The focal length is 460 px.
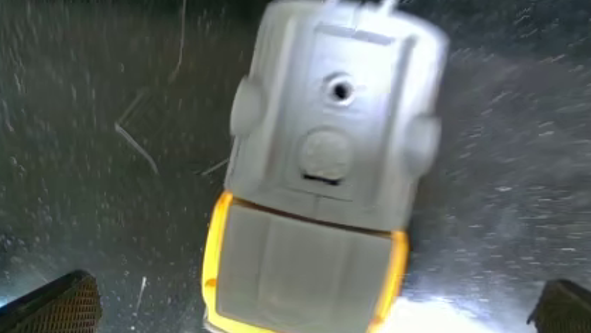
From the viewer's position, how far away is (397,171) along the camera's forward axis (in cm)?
9.8

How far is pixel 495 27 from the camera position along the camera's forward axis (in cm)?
16.8

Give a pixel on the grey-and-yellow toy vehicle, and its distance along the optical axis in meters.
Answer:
(320, 182), 0.097 meters

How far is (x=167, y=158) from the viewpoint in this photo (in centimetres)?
17.2

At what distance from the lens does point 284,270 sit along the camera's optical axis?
0.324 feet

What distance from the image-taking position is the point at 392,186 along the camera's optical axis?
0.098 m

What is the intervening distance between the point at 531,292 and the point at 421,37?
0.383ft

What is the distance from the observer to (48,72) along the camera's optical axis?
17.4 cm

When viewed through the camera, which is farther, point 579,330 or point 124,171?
point 124,171

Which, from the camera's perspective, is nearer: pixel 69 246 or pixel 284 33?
pixel 284 33

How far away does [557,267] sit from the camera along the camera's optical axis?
0.544ft

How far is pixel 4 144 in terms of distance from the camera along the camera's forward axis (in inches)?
6.87

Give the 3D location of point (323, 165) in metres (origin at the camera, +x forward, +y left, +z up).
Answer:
(0.096, -0.006, 0.000)

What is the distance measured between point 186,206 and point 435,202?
92 mm

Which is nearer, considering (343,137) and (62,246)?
(343,137)

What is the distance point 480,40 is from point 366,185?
0.102m

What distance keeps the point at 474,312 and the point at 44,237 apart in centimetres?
16.4

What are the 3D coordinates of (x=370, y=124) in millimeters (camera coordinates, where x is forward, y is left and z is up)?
(96, -16, 9)
